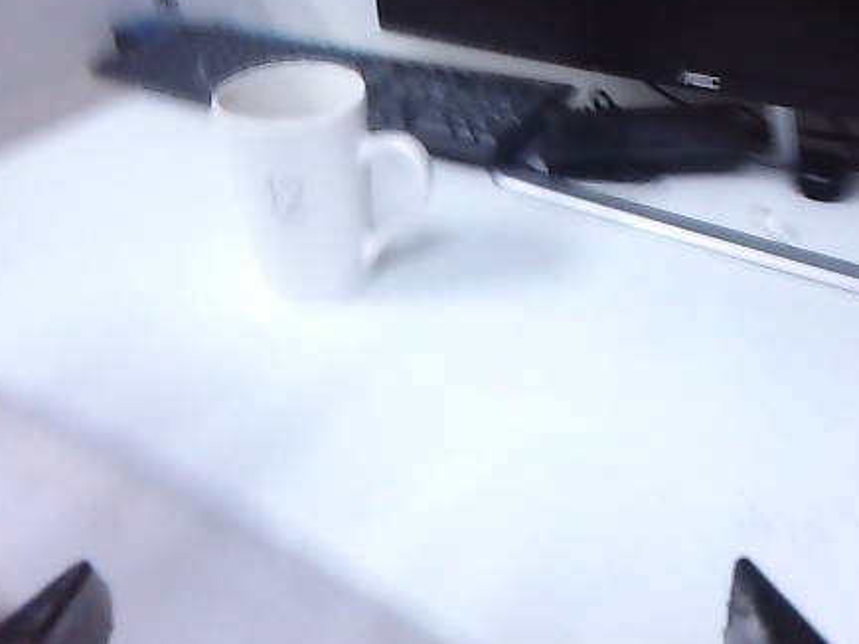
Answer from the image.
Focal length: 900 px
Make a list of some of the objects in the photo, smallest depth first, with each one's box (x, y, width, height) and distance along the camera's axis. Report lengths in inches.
1. white mug: [211, 59, 219, 241], 19.0 in
2. black plastic device: [796, 148, 59, 53], 25.0 in
3. black plastic device: [533, 105, 233, 75], 25.8 in
4. black keyboard: [95, 24, 478, 142], 27.9 in

